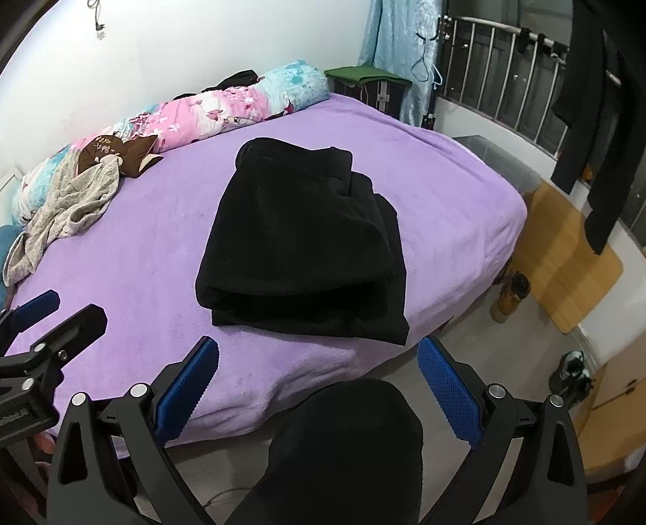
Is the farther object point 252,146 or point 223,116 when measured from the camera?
point 223,116

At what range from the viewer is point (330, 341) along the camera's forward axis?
38.3 cm

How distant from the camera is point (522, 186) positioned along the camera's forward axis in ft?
1.993

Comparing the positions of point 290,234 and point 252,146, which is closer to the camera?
point 290,234

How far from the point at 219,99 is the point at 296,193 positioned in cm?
106.3

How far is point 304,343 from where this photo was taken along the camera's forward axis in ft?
1.231

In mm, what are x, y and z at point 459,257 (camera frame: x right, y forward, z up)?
(300, 491, 13)

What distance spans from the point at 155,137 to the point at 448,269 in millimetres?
1213

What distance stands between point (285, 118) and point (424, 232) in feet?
2.901

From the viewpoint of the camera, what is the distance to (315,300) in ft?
1.117

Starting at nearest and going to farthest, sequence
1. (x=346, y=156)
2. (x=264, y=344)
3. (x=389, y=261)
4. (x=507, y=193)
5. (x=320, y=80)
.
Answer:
(x=389, y=261), (x=264, y=344), (x=346, y=156), (x=507, y=193), (x=320, y=80)

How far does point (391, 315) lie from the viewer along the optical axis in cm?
33.0

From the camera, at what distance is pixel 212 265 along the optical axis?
30.0 cm

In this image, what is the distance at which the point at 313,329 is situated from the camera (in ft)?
1.122

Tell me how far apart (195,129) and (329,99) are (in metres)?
0.698

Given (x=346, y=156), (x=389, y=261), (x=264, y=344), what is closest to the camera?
(x=389, y=261)

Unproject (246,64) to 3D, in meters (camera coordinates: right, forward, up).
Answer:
(-0.504, 1.229, 1.335)

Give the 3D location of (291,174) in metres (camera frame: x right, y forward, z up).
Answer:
(-0.049, 0.368, 0.136)

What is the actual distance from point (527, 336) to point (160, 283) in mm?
1300

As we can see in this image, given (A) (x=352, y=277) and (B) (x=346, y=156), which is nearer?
(A) (x=352, y=277)

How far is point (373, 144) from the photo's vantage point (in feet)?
2.461

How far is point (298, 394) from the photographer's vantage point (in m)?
0.416

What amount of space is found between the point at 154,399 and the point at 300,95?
4.439 ft
